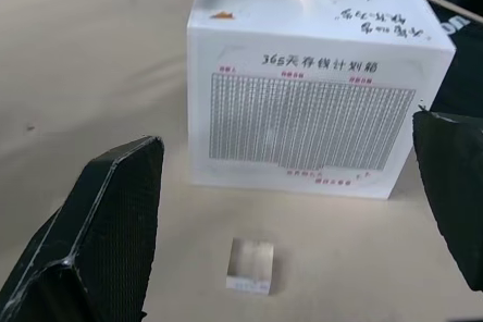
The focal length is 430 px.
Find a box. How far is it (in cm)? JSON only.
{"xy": [308, 83], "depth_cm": 28.1}
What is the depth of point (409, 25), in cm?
28.3
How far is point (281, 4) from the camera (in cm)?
28.9
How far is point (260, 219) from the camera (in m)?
0.331
